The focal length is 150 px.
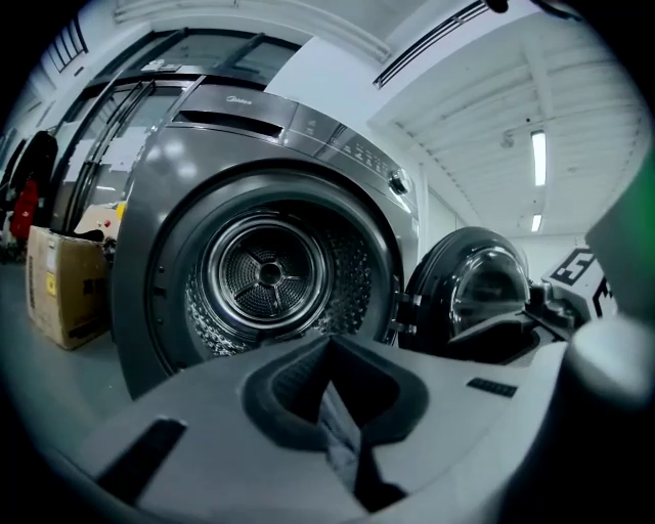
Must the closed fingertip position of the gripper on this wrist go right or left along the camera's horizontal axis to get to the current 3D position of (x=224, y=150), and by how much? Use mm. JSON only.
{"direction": "left", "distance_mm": 150}

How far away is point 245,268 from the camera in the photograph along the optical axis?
0.61m

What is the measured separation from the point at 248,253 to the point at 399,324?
60.8 centimetres

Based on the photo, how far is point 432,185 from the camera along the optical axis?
229.3cm

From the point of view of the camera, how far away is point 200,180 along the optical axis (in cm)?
15.2

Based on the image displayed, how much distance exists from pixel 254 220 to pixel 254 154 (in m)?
0.47

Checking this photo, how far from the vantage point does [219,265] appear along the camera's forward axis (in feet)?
1.81

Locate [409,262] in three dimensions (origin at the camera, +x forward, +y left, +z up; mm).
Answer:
(354, -202, -6)

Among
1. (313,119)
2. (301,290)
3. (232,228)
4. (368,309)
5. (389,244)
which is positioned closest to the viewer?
(313,119)

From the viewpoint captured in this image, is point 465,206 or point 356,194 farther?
point 465,206

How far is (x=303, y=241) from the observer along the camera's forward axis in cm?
71.5

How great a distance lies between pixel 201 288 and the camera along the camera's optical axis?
18.94 inches

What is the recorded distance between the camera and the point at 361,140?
0.918 feet

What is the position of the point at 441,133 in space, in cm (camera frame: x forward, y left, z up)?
(148.5, -158.1, 176.4)

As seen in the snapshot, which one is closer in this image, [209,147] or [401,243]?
[209,147]

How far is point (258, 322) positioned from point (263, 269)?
9.30 inches

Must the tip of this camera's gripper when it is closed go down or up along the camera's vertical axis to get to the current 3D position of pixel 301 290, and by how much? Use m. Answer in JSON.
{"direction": "down", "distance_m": 0.091}

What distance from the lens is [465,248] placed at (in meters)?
0.29

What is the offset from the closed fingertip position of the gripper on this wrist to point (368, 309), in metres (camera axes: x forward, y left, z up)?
(0.256, -0.094, -0.070)

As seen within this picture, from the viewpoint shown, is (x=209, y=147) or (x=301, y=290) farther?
(x=301, y=290)

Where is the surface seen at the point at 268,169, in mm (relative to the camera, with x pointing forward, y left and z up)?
(200, 87, 134)

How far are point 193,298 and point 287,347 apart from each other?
0.59 meters

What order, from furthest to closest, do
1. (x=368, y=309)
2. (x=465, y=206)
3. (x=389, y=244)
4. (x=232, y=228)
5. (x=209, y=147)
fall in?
1. (x=465, y=206)
2. (x=232, y=228)
3. (x=368, y=309)
4. (x=389, y=244)
5. (x=209, y=147)

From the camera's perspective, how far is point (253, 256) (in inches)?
24.48

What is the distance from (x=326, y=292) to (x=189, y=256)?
0.62 meters

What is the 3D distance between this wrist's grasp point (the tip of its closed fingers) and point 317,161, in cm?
24.3

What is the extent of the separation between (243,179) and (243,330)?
60.7 cm
